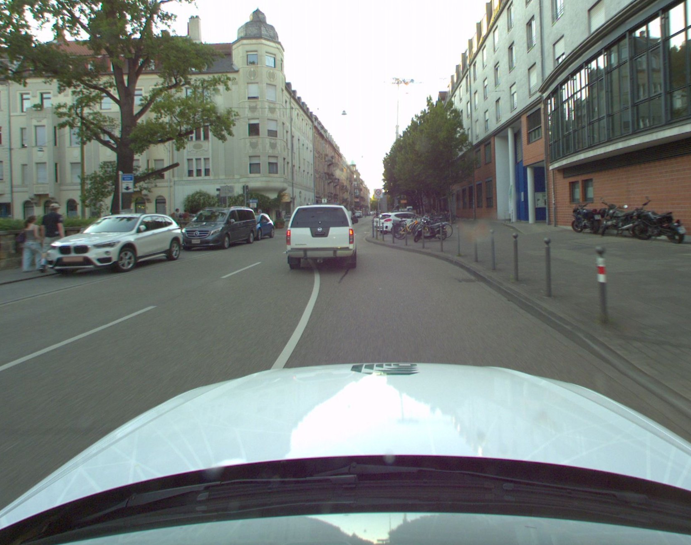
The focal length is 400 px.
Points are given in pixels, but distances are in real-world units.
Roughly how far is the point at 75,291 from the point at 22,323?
262 cm

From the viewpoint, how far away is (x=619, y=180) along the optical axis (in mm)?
14329

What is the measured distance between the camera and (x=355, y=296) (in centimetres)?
764

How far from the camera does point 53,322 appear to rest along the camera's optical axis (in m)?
6.52

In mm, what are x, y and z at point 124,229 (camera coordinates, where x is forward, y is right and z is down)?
(11972, -6232, -1247)

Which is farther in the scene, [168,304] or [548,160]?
[548,160]

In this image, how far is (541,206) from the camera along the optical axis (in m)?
25.5

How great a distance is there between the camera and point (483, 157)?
34590mm

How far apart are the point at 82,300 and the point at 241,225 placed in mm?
12019

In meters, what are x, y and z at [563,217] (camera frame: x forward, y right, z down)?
(19.56, 11.11, -2.72)

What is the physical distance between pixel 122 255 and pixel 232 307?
6157 mm

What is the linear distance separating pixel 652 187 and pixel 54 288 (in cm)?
1715

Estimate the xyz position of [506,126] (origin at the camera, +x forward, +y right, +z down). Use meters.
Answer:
(27.20, 11.70, -10.40)

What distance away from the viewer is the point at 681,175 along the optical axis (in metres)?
11.2

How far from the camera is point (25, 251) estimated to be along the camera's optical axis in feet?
39.0

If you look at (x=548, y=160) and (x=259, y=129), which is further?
(x=259, y=129)

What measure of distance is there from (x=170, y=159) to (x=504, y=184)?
32.0 m

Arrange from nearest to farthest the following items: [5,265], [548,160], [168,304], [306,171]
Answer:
1. [168,304]
2. [5,265]
3. [548,160]
4. [306,171]

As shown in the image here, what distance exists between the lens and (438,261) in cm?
1241

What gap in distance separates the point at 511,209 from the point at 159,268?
2193 centimetres

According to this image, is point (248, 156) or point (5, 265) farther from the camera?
point (248, 156)

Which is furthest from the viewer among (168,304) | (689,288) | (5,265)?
(5,265)

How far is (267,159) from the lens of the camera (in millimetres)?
39190
